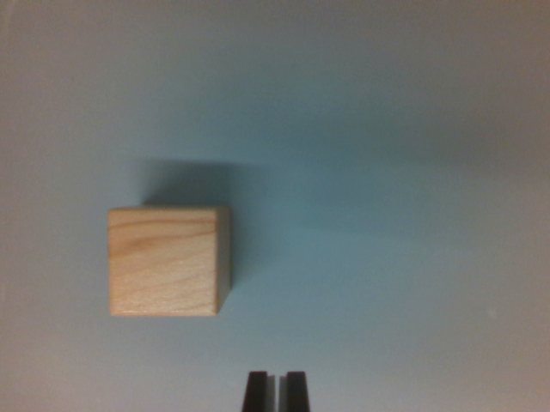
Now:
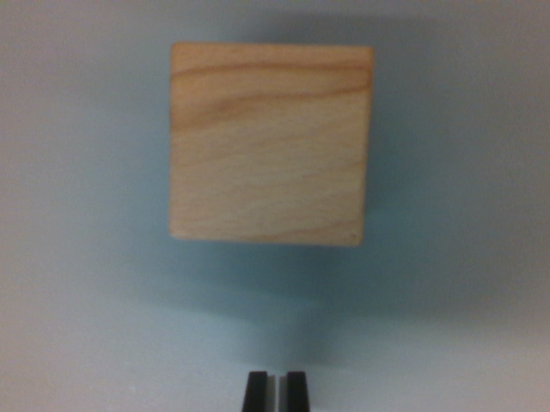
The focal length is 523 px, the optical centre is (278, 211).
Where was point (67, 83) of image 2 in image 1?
[51, 211]
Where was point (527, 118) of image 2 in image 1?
[333, 224]
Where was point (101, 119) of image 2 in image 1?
[73, 232]
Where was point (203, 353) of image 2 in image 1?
[142, 375]
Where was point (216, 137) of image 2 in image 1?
[134, 260]
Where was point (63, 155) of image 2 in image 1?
[49, 255]
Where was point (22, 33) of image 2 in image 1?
[21, 181]
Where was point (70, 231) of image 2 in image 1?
[56, 302]
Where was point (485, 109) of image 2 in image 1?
[308, 219]
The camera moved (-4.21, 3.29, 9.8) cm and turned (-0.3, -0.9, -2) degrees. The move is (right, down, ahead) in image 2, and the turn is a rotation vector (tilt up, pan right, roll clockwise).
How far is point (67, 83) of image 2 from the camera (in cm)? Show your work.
In image 1: (51, 211)
Lens distortion: small
Without the rotation = (51, 211) rotated by (0.3, 0.9, 2) degrees = (61, 201)
Disparity in y = 201 - 83 = 118 px
Pixels from centre = 201 - 211 = -10 px
Depth = (focal length × move down - pixels from centre × move ahead) / disparity = (523 × 3.29 - (-10) × 9.8) / 118 = (1720.67 - (-98)) / 118 = 1818.67 / 118 = 15.4 cm
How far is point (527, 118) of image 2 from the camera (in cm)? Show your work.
In image 1: (333, 224)
Lens distortion: small
Without the rotation = (333, 224) rotated by (0.3, 0.9, 2) degrees = (341, 223)
Disparity in x = 341 - 527 = -186 px
Pixels from centre = 341 - 278 = 63 px
Depth = (focal length × move right - pixels from centre × move ahead) / disparity = (523 × (-4.21) - 63 × 9.8) / (-186) = (-2201.83 - 617.4) / (-186) = -2819.23 / (-186) = 15.2 cm
